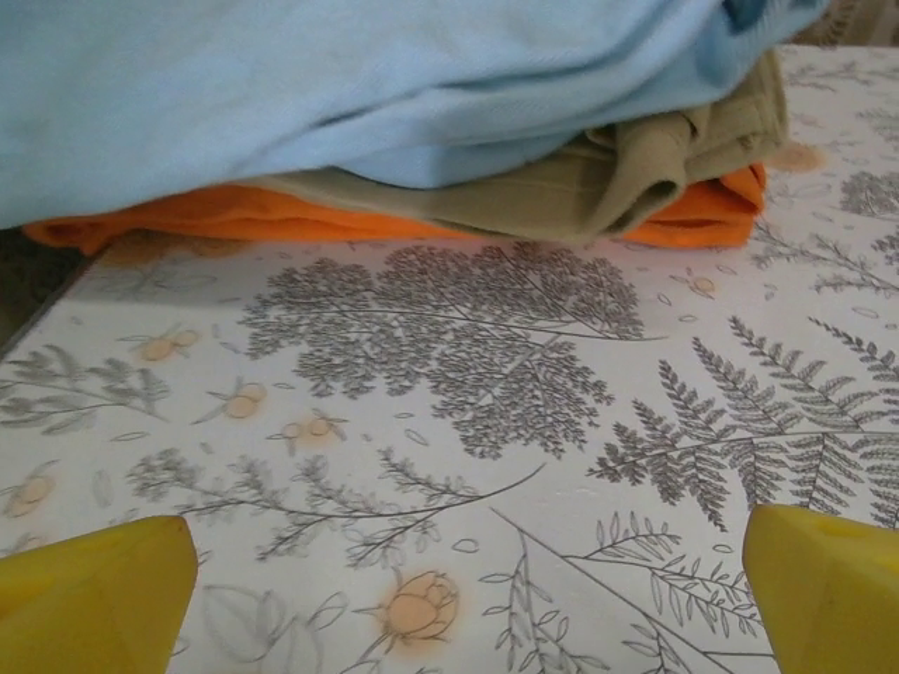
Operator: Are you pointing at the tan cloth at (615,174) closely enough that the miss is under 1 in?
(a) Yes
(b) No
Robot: (b)
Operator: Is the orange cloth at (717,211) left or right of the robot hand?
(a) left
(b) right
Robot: (b)
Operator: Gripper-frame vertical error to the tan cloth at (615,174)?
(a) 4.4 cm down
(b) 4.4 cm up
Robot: (b)
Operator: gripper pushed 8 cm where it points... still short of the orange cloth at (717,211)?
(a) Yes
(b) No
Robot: (a)
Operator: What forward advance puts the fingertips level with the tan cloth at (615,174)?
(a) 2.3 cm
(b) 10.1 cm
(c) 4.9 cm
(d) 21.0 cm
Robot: (b)
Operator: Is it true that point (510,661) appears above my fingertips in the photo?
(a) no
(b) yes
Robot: (a)
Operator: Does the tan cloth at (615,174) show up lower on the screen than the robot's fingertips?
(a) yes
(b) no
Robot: (b)
